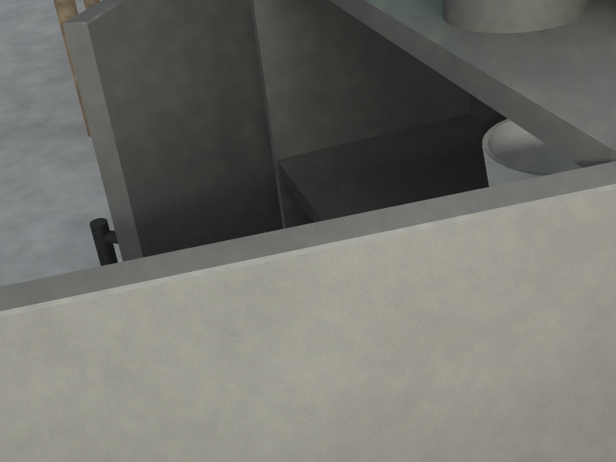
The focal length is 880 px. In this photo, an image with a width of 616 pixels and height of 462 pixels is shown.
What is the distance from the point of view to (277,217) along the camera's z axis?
2.356 ft

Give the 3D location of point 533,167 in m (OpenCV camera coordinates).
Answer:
(0.128, -0.036, 0.499)

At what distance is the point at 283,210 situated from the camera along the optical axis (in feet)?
2.359

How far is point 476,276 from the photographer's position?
23.7 cm

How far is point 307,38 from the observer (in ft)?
2.162

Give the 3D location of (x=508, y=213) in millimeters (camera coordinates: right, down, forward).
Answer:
(52, -4, 230)

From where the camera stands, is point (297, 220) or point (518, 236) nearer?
point (518, 236)

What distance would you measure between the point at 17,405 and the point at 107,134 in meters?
0.262

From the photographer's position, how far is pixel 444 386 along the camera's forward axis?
0.832 ft

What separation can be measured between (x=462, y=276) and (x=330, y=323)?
3.8cm

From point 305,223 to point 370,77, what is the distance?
0.431 ft

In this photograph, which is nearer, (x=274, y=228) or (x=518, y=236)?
(x=518, y=236)

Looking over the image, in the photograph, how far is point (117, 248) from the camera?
99.2 cm

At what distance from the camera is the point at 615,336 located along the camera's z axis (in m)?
0.259

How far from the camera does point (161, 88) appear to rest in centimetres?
51.5

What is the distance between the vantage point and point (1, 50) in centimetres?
174.1

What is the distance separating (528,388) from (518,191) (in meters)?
0.063

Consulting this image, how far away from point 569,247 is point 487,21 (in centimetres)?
14.3

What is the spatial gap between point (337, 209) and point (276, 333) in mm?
384

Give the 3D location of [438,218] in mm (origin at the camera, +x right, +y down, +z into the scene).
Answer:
(34, -3, 229)

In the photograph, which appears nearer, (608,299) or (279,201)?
(608,299)
